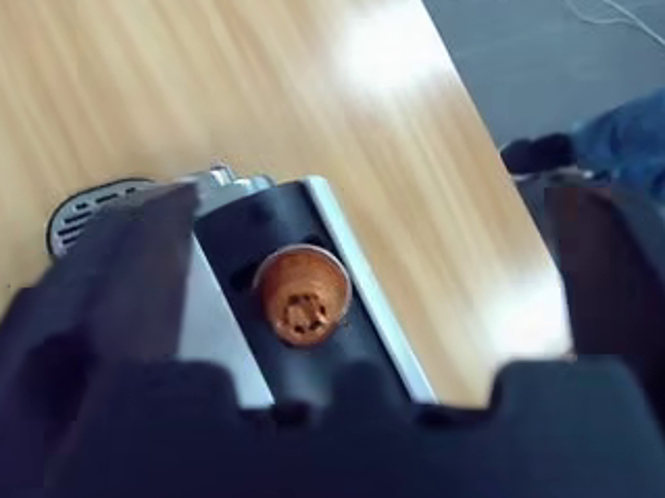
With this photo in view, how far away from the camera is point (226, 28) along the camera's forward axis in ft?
1.598

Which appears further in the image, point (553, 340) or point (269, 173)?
point (553, 340)

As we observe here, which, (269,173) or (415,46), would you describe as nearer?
(269,173)

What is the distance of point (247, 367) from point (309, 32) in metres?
0.382

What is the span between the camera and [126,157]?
430 mm

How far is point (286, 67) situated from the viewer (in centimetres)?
50.4

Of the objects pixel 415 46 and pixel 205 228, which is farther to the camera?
pixel 415 46

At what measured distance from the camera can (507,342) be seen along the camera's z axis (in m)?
0.538

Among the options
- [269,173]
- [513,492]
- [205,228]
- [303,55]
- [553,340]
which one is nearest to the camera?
[513,492]

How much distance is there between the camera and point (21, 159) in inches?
15.76

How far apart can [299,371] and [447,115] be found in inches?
16.09

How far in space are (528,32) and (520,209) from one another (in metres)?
1.432

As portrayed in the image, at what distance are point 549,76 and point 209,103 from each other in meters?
1.580

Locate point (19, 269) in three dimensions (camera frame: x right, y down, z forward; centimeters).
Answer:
(-18.9, 1.2, 38.6)

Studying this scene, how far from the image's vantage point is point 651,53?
208.4 cm

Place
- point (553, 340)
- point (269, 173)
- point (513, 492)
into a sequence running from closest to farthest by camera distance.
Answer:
point (513, 492)
point (269, 173)
point (553, 340)

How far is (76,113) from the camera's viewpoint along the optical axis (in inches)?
16.58

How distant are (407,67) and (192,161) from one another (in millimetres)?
229

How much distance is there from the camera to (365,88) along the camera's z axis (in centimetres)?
53.5

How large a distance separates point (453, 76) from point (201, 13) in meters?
0.244

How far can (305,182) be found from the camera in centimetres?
24.3

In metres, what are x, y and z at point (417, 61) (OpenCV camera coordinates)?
(0.080, -0.176, 0.570)

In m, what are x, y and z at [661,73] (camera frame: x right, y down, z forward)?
(1.149, -0.611, 2.080)
